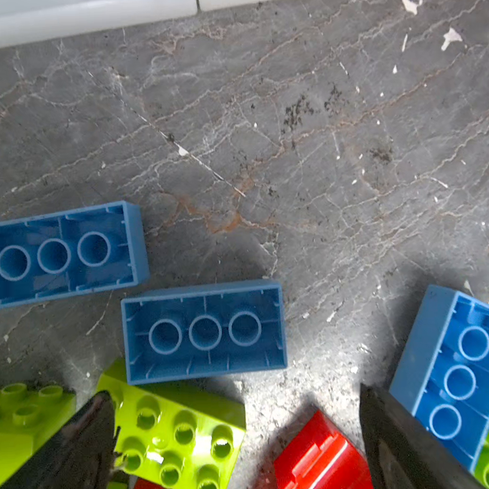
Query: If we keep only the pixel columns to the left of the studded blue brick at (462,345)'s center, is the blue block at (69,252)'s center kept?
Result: yes
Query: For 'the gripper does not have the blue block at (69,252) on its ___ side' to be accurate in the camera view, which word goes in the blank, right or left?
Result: right
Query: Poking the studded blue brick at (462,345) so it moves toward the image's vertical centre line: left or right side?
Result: right
